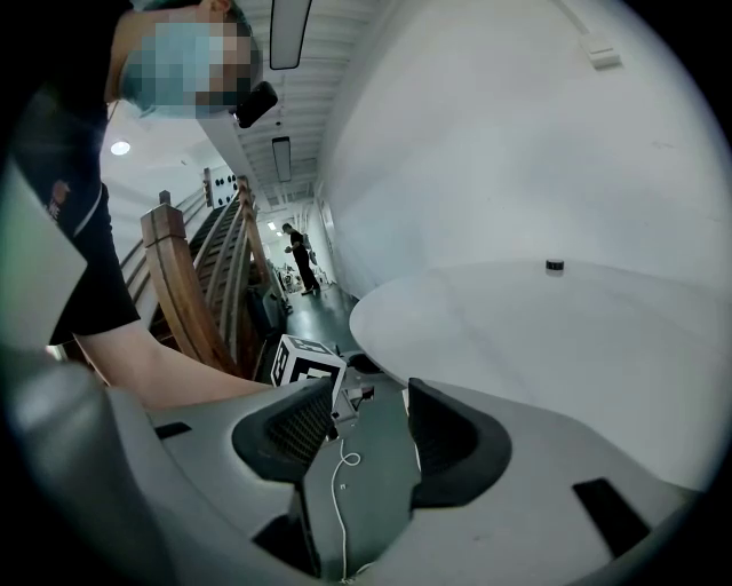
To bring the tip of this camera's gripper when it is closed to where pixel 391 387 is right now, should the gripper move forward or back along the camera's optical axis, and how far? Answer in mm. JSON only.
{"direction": "forward", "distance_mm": 116}

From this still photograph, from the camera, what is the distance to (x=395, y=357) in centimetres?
19.9

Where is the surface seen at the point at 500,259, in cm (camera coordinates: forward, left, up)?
(55.6, -50.2, 12.5)

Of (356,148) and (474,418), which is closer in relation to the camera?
(474,418)

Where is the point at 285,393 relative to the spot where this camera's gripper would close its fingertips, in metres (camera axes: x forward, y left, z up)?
(-0.026, 0.038, -0.001)

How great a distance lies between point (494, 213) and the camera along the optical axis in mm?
520

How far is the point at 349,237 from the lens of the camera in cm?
222.6

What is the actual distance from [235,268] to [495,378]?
1871 millimetres

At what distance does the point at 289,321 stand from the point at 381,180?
243.8 centimetres

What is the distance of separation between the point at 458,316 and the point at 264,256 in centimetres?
287.9

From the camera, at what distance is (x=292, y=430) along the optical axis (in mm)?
66

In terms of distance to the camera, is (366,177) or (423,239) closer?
(423,239)

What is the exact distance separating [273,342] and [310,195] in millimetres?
3581

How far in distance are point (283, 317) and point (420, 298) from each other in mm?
2608

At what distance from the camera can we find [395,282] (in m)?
0.526

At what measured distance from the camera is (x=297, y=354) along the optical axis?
16.9 cm

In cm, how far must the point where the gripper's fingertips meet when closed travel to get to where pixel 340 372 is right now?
8.6

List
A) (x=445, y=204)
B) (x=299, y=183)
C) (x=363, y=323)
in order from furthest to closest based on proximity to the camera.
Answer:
(x=299, y=183), (x=445, y=204), (x=363, y=323)

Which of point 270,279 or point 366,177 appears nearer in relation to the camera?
point 366,177

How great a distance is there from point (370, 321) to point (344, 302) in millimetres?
2644

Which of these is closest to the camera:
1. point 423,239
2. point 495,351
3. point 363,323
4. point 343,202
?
point 495,351

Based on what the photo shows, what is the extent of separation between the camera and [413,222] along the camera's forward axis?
0.981 metres

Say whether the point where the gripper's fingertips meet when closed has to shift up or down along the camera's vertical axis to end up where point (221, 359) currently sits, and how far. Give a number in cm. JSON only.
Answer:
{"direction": "down", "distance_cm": 28.7}

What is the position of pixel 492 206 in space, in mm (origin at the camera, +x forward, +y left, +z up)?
(519, -459, 317)

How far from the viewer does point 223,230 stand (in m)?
1.355

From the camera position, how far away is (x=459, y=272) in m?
0.493

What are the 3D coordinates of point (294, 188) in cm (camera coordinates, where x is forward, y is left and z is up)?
(336.0, 165.4, 233.5)
